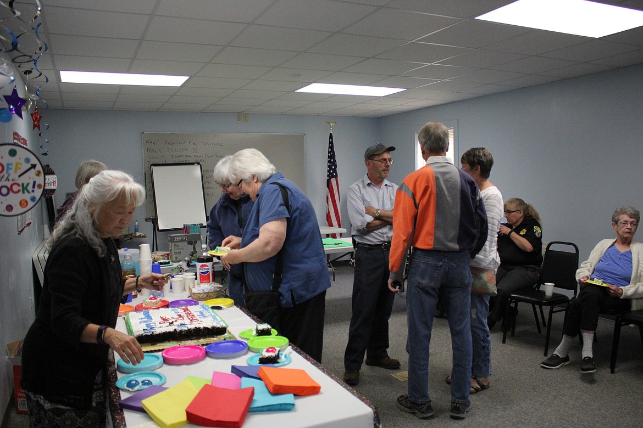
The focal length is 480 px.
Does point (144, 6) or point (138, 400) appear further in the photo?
point (144, 6)

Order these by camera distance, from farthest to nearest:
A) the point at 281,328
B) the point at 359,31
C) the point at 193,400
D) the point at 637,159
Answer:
the point at 637,159 > the point at 359,31 > the point at 281,328 > the point at 193,400

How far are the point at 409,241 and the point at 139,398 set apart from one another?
158 centimetres

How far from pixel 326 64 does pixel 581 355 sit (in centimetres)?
315

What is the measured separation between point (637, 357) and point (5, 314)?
14.2 feet

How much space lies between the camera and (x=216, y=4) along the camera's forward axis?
2.73m

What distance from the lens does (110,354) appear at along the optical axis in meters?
1.70

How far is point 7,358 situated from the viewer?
2.75 m

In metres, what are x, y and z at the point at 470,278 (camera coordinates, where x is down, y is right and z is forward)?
(0.34, 0.79, 2.54)

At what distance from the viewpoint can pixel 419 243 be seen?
8.21ft

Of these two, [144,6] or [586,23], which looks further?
[586,23]

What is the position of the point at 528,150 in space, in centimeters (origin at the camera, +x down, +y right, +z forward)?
(-74, 240, 556)

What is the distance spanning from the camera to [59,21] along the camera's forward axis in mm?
2936

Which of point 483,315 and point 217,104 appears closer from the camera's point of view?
point 483,315

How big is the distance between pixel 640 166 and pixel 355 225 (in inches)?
120

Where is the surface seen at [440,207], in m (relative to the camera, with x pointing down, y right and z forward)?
(-0.03, 0.61, 2.46)

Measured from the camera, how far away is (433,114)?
6.96m

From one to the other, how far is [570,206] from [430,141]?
3.29m

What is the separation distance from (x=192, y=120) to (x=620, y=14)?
5450 millimetres

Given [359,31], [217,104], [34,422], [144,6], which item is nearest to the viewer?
[34,422]

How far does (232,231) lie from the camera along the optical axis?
281 centimetres

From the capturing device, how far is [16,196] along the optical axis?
1628 millimetres

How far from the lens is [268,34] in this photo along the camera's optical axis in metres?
3.32
